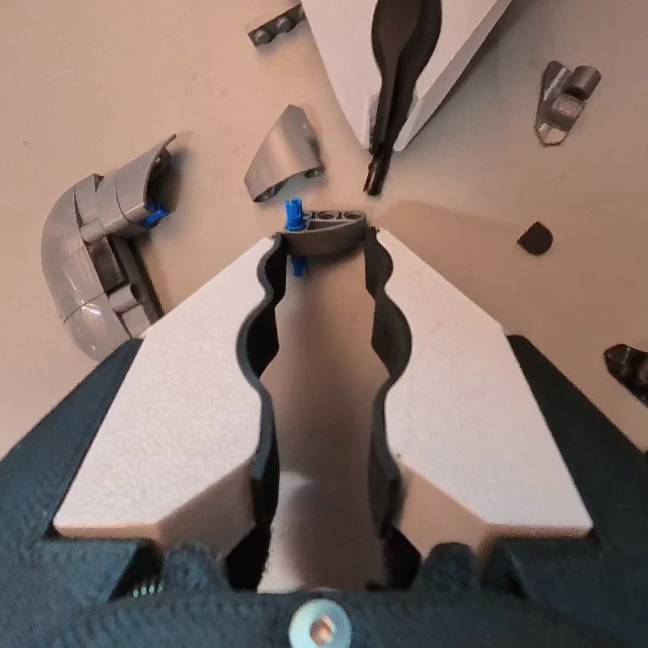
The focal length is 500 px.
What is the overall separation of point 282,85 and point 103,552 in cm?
14.4

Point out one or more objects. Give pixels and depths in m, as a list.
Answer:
- loose grey curved shell (286, 153): 0.148 m
- small black rounded tile (534, 238): 0.141 m
- bigger grey curved sub-assembly (98, 260): 0.155 m
- blue pin (294, 213): 0.137 m

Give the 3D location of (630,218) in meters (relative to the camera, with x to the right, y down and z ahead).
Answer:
(0.087, -0.030, 0.138)

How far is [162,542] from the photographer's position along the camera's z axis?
0.211 feet

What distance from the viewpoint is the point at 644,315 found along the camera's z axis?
0.138 meters

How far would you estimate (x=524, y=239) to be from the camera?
0.463 feet

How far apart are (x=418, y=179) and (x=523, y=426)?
0.310 ft

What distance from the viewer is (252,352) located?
0.100 metres

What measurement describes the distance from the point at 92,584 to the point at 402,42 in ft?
0.523

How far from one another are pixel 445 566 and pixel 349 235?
0.099m

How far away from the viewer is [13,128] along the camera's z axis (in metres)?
0.179

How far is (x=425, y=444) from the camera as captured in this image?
0.244 ft

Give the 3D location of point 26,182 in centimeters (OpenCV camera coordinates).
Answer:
(-10.7, -5.2, 17.7)

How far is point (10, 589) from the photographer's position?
2.31 inches

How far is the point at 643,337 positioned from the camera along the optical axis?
0.138m
